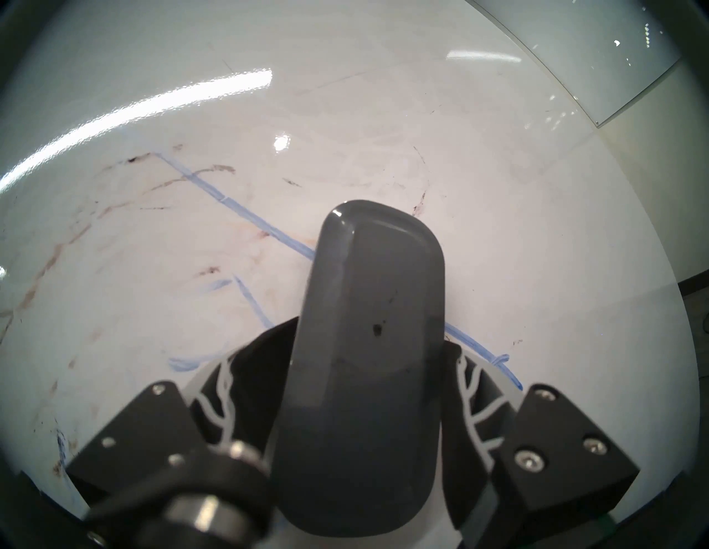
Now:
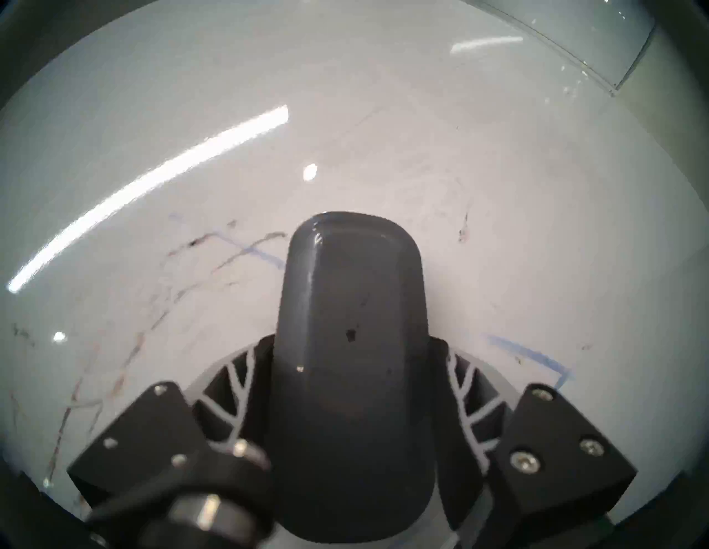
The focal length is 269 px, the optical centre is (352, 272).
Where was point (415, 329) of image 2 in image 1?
moved
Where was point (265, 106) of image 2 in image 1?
[245, 44]
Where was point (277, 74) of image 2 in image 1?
[265, 19]
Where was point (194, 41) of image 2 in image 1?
out of view
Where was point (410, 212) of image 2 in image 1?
[369, 177]
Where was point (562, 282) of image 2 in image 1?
[504, 276]
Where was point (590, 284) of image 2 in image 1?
[531, 284]
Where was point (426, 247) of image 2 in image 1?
hidden
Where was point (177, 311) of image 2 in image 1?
[100, 227]
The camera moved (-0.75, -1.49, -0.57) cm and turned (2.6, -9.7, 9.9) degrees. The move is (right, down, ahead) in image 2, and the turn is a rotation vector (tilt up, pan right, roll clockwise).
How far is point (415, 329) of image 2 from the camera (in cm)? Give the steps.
In image 1: it moved, so can't triangulate
Depth ≈ 9.9 cm
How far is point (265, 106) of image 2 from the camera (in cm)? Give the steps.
In image 1: (245, 44)
Lens distortion: too large to triangulate
Depth ≈ 18.0 cm
